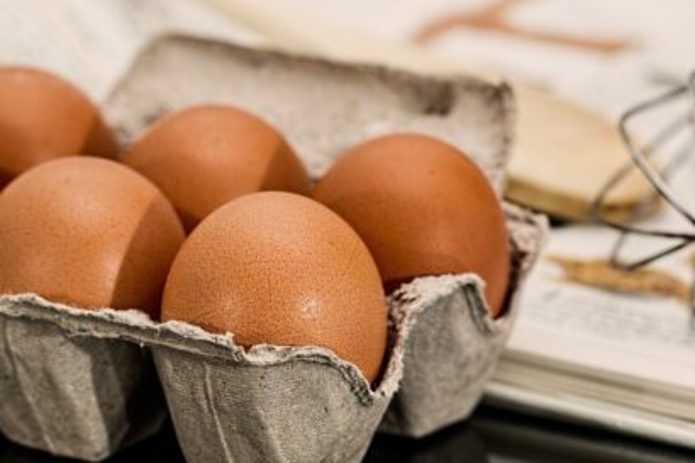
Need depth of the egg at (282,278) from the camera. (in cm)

40.6

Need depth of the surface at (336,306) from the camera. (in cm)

40.8

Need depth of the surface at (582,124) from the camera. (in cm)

60.2

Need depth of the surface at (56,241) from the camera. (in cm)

42.1

